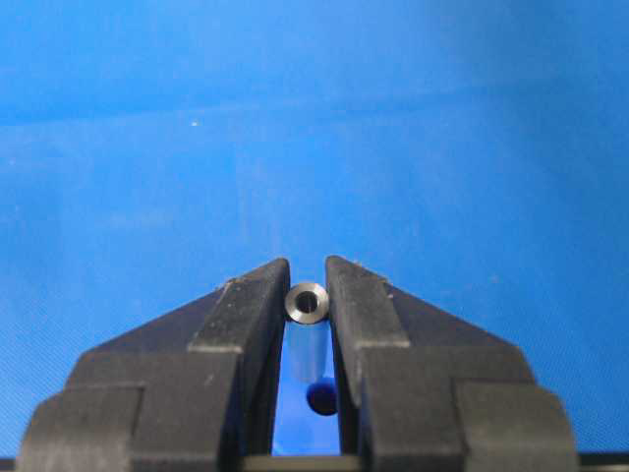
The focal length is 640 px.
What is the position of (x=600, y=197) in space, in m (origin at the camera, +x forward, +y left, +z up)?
(0.317, -0.144, 0.024)

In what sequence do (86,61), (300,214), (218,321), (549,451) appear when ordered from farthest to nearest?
1. (86,61)
2. (300,214)
3. (218,321)
4. (549,451)

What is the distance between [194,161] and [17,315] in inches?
4.24

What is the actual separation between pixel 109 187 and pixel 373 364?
24.7 centimetres

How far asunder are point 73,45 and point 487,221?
0.24 meters

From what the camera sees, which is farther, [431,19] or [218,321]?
[431,19]

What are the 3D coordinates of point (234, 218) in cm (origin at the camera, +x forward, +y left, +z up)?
(30.1, 3.6, 1.2)

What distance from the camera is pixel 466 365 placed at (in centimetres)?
8.4

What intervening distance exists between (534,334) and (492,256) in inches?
1.61

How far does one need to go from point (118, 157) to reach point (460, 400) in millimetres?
270

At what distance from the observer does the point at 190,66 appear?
13.74 inches

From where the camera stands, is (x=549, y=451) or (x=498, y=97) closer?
(x=549, y=451)

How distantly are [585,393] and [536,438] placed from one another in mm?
211

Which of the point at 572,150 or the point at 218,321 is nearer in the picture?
the point at 218,321

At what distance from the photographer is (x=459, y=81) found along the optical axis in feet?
1.16

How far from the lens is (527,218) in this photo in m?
0.31

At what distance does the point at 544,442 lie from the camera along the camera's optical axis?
7.8 centimetres

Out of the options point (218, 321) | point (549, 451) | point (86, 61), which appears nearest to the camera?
point (549, 451)

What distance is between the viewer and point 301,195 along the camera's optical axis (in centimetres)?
30.9

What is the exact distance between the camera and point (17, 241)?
0.29 metres

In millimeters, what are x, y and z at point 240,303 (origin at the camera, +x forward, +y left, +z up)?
(114, 13, -10)

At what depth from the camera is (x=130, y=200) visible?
30.3 cm

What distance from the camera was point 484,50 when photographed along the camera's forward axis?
1.202 feet
